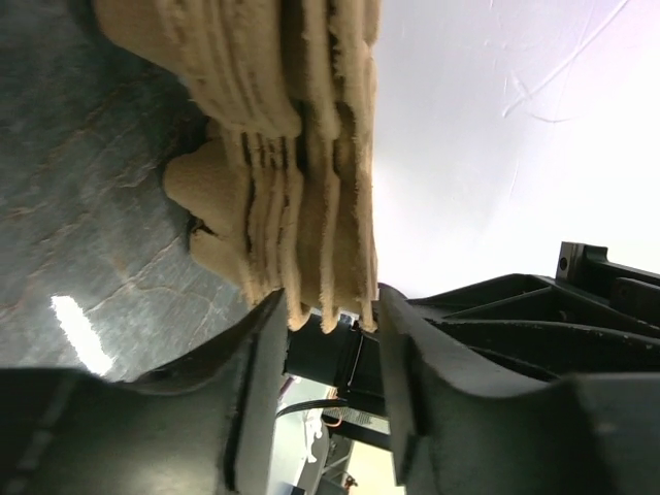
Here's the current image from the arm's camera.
Q1. Looking at this photo, what's the depth of the surface at x=465, y=223?
A. 25 inches B. 15 inches C. 41 inches D. 9 inches
A1. A

Q2. Looking at this photo, what's the depth of the surface at x=235, y=364?
A. 3 inches B. 7 inches
A2. A

Q3. Looking at this photo, what's the depth of the surface at x=602, y=38?
A. 37 inches B. 17 inches C. 8 inches
A3. B

Q4. Looking at this photo, what's the depth of the surface at x=98, y=137?
A. 5 inches B. 11 inches
A4. A

Q5. Looking at this photo, what's the depth of the surface at x=68, y=350?
A. 2 inches B. 5 inches C. 10 inches D. 3 inches
A5. B

Q6. Looking at this photo, what's the depth of the surface at x=593, y=27?
A. 3 inches B. 17 inches C. 9 inches D. 5 inches
A6. B

Q7. Measure the surface at x=593, y=27 to the surface at x=206, y=474, straight line.
A. 47 inches B. 22 inches
A7. B

